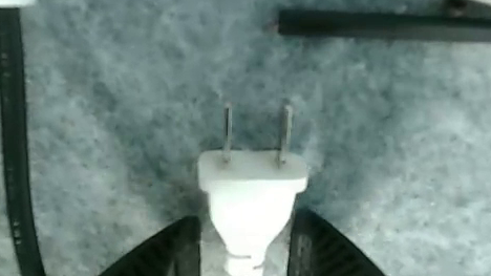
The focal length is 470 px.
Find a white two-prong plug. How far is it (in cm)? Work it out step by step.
Location: (251, 187)
Edge pixels: (209, 209), (305, 184)
Span in the image = sqrt((305 - 209)^2 + (209 - 184)^2) = 99 px
Actual span ≈ 2.5 cm
Distance from the camera = focal length * actual span / span in the image = 470 * 2.5 / 99 = 11.9 cm
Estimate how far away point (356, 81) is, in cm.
10.9
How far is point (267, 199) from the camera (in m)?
0.117
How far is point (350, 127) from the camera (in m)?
0.113
